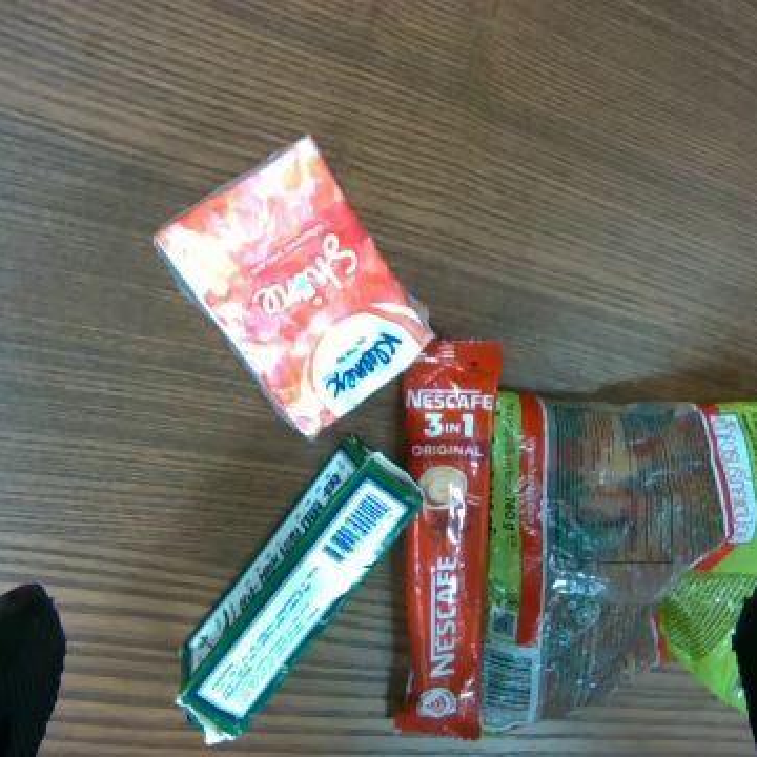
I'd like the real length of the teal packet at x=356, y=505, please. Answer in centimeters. 9.9 centimetres.
